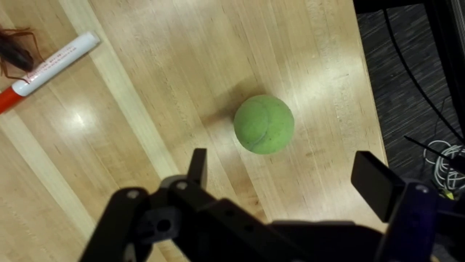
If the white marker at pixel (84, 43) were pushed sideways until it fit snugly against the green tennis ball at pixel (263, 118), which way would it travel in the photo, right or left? right
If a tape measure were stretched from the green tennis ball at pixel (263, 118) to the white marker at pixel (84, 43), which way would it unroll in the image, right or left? left
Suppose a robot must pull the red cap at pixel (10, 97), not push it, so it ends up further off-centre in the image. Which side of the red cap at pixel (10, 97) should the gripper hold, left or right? left
